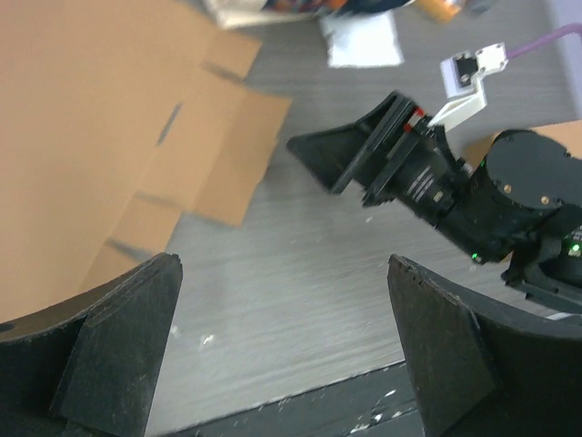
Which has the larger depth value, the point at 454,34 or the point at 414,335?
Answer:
the point at 454,34
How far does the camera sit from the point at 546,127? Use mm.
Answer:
about 539 millimeters
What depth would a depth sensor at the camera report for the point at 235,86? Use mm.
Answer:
about 447 millimeters
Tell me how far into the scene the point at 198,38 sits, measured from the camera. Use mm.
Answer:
about 441 millimeters
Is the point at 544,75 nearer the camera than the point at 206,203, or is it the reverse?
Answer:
the point at 206,203
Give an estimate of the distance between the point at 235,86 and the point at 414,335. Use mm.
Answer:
about 403 millimeters
